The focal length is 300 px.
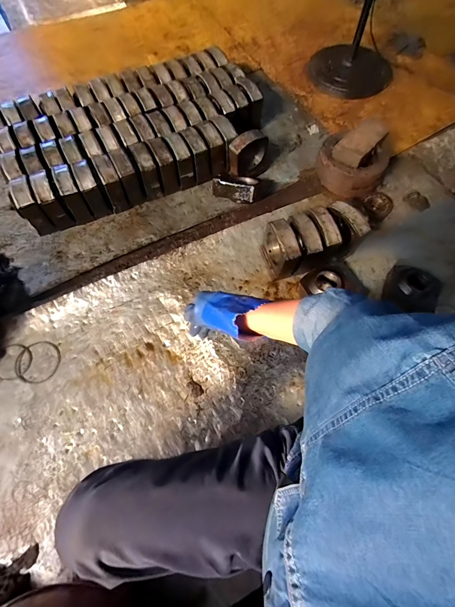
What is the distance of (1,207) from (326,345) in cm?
148.5

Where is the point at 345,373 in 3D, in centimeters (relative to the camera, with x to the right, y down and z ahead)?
(9.5, 5.7, 24.6)

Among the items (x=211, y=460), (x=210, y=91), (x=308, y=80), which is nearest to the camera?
(x=211, y=460)

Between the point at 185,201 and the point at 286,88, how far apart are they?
0.831m

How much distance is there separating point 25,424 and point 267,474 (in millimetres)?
794

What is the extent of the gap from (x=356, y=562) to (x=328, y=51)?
2090 mm

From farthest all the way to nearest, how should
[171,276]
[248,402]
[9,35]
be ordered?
1. [9,35]
2. [171,276]
3. [248,402]

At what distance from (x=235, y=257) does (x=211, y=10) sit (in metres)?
1.858

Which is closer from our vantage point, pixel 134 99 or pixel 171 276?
pixel 171 276

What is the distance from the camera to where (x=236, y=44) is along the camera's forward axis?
177.4 cm

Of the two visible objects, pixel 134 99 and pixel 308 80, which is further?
pixel 308 80

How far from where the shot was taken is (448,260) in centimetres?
119.5

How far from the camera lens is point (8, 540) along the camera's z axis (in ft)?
2.588

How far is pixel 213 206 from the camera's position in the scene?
124.5 cm

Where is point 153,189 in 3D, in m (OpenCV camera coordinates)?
(-0.303, -0.462, 1.236)

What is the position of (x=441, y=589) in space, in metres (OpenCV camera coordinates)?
(0.110, 0.147, 0.156)

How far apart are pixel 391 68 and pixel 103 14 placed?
181.3cm

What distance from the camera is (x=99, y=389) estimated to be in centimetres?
95.4

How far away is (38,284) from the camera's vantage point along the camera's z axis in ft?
3.580

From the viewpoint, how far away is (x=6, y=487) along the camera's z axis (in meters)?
0.838

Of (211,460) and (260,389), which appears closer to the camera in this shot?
(211,460)

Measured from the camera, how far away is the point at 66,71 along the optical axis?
1.714 meters

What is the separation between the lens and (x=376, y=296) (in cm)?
108.7
